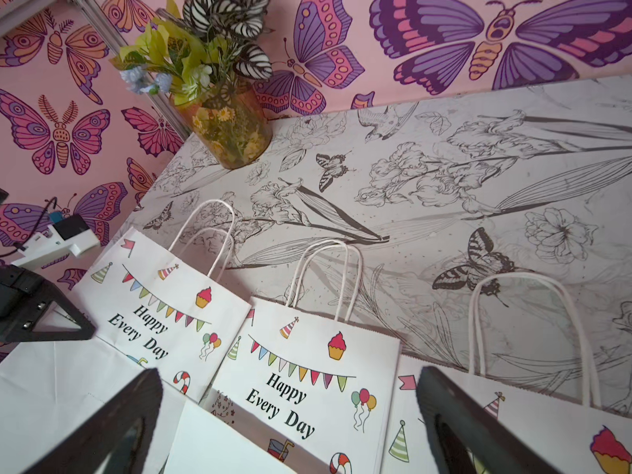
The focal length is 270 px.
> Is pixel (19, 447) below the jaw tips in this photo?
yes
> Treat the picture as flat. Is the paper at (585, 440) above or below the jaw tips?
below
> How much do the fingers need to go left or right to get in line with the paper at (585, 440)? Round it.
22 centimetres to the right
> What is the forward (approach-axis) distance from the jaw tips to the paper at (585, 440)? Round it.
5 centimetres
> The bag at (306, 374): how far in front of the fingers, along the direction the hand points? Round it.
14 centimetres
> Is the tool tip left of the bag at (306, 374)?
yes
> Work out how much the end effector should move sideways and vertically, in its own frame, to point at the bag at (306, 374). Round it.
2 centimetres to the right, 18 centimetres down
